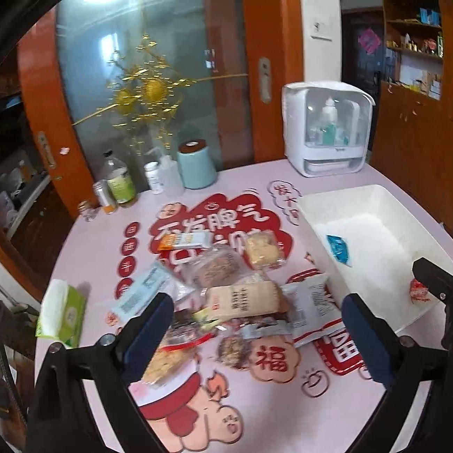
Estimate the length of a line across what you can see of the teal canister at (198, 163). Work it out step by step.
Physical size ~ 10.1 cm
Opposite edges: (179, 170), (211, 159)
Size in the image = sqrt((211 - 179)**2 + (170 - 159)**2) = 34 px
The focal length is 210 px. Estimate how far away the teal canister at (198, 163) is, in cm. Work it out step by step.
Depth = focal length * physical size / size in the image = 210 * 10.1 / 34 = 62.4 cm
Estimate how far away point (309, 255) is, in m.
0.44
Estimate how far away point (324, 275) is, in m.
0.36
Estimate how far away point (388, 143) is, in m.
1.75
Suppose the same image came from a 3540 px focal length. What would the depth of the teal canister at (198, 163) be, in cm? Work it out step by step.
Depth = focal length * physical size / size in the image = 3540 * 10.1 / 34 = 1051.6 cm
